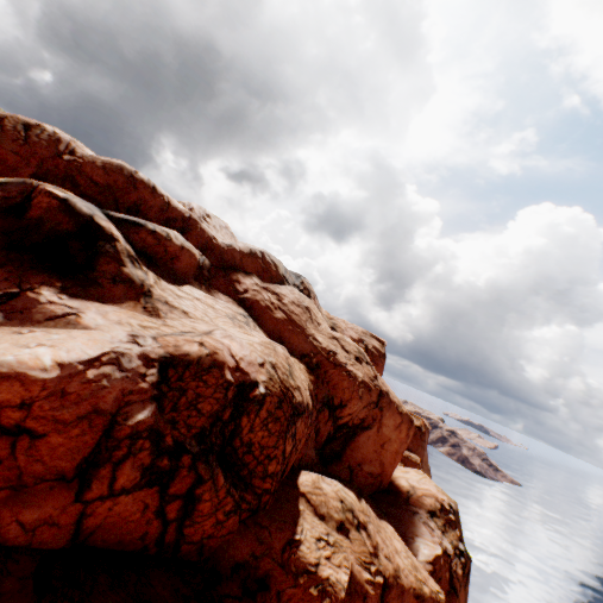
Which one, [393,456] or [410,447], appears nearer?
[393,456]

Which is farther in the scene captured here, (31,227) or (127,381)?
(31,227)

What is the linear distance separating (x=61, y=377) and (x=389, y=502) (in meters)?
32.3

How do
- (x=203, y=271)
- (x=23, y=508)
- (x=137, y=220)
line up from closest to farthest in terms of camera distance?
(x=23, y=508), (x=137, y=220), (x=203, y=271)

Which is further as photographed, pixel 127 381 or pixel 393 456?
pixel 393 456

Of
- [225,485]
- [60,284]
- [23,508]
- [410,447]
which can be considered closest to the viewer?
[23,508]

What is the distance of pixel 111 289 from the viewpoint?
66.2 ft

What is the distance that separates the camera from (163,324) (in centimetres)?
1990

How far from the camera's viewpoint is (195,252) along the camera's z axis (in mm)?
27836

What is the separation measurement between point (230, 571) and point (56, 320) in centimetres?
1364

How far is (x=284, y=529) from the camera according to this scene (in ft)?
62.7

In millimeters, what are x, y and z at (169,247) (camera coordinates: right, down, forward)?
(-9148, -3705, 25796)

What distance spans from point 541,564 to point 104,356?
9701 cm

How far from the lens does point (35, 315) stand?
54.2 ft

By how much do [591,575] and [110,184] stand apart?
114440mm

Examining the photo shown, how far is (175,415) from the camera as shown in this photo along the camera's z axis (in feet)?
52.0

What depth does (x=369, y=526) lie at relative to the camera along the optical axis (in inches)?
933

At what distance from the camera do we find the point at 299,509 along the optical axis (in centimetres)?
2107

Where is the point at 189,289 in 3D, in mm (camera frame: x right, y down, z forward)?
(-7724, -832, 25832)

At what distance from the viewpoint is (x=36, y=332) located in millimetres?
15678

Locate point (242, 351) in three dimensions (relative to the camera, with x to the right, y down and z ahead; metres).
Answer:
(-3.14, 2.59, 19.84)

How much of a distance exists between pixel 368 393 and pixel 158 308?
65.3 ft

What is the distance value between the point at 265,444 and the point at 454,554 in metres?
25.1
